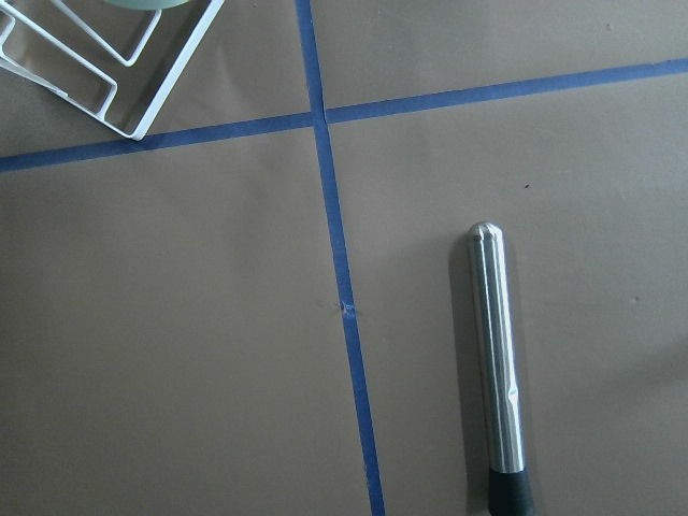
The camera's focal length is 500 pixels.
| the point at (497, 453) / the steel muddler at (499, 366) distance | 6.2 cm |
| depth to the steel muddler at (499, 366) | 34.1 cm |
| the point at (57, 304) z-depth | 34.2 cm |
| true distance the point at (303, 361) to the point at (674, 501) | 29.7 cm |
